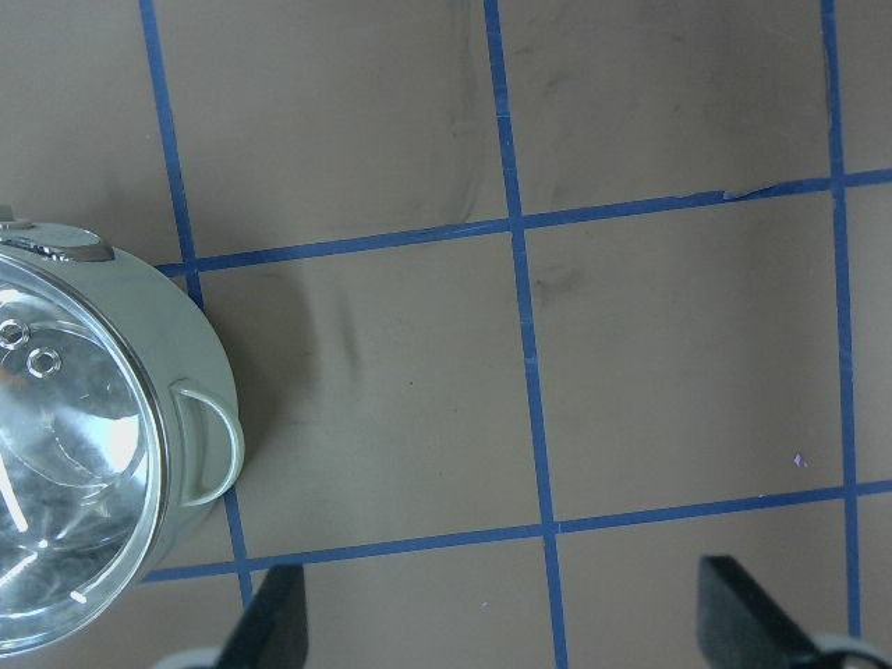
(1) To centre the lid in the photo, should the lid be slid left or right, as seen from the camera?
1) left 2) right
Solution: 2
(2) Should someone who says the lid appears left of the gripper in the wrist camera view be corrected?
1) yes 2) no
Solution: 2
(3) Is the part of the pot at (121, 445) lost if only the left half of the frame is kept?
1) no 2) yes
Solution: 1
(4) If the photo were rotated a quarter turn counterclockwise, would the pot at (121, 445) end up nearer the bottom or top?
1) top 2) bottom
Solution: 2
